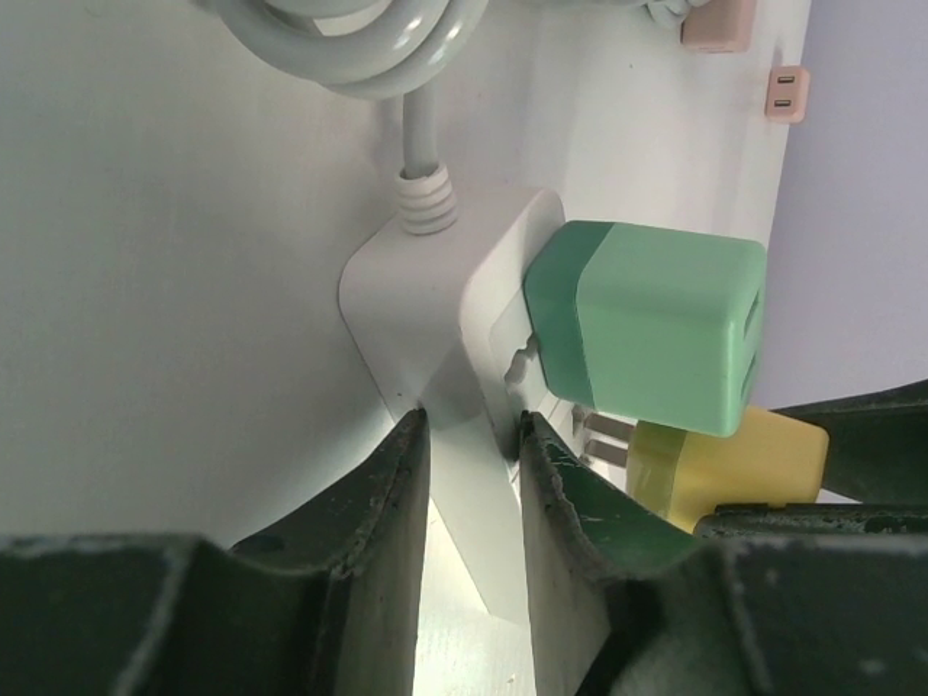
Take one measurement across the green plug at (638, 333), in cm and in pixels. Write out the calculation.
True span ≈ 4.2 cm
Endpoints: (627, 416), (653, 228)
Apparent span = sqrt((653 - 627)^2 + (416 - 228)^2) = 190 px
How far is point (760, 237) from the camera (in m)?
0.607
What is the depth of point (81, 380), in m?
0.089
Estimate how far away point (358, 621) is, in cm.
6.3
